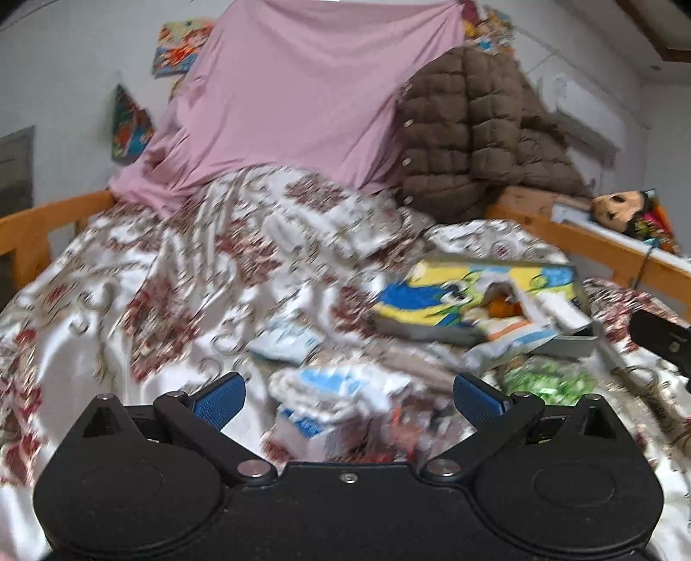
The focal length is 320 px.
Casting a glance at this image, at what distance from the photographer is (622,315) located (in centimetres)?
39.0

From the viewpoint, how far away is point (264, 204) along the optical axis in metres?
0.736

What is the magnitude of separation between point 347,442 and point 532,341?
0.269 metres

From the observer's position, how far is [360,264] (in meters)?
0.749

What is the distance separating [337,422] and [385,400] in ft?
0.167

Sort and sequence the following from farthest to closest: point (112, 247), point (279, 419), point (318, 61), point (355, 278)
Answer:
point (318, 61) > point (355, 278) > point (112, 247) > point (279, 419)

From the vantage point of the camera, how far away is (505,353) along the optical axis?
0.320m

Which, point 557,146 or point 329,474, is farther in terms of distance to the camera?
point 557,146

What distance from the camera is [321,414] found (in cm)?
26.7

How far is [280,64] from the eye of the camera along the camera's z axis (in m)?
0.970

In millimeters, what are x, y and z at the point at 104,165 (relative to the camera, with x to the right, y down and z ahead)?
(-987, -530, 933)

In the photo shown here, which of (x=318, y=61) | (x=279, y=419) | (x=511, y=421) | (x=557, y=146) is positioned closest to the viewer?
(x=511, y=421)

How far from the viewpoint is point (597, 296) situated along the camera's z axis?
0.447m

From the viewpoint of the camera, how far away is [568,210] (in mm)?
707

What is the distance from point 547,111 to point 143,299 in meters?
1.335

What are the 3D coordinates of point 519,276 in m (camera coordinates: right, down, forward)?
(0.339, -0.042, 0.587)

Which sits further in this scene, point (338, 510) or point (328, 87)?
point (328, 87)

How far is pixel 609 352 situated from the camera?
379 mm

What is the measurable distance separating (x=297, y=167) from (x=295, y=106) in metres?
0.346

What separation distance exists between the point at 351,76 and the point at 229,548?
137.9cm

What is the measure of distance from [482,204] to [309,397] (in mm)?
848

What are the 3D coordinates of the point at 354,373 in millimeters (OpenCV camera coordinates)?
(3, 68, 286)
